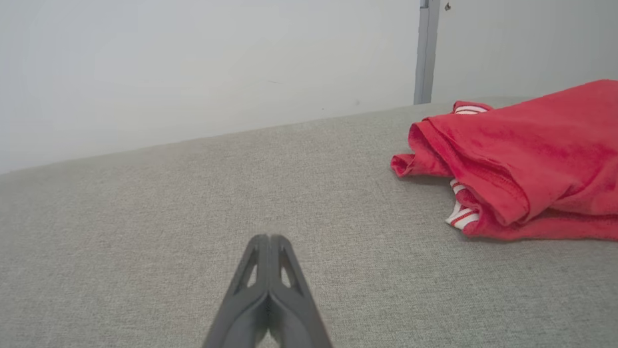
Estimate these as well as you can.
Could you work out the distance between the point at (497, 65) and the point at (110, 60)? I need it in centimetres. About 72.9 centimetres.
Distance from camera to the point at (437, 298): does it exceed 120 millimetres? Yes
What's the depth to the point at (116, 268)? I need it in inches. Roughly 9.1 inches from the viewpoint.
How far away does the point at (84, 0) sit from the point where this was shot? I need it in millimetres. Depth: 478 millimetres.
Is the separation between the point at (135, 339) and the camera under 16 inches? Yes
